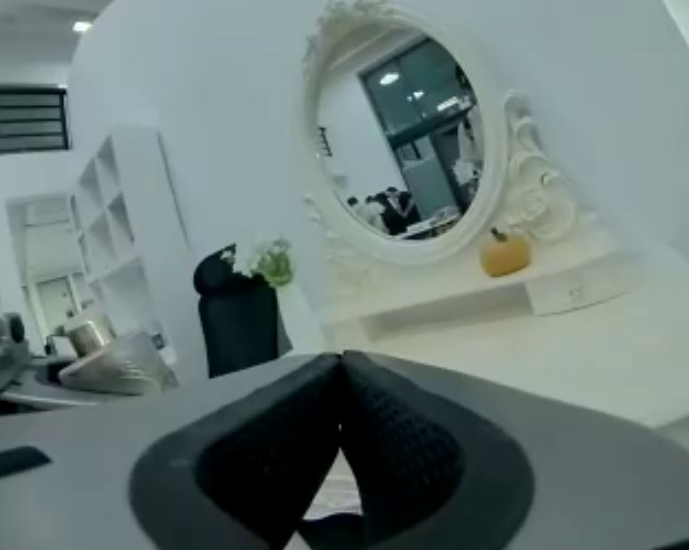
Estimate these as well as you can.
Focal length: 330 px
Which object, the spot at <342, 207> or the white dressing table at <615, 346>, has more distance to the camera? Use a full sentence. Comparing the spot at <342, 207> with the white dressing table at <615, 346>, the object at greater depth is the spot at <342, 207>.
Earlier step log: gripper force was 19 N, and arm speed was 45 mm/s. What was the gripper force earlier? The gripper force was 19 N.
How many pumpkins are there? There is one pumpkin.
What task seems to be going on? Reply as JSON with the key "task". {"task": "unclear; the gripper is facing a white dressing table and isn't visibly holding anything"}
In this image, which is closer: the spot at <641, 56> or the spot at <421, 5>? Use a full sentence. Between the spot at <641, 56> and the spot at <421, 5>, the one more in the foreground is the spot at <641, 56>.
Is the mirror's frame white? Yes, the mirror's frame is white.
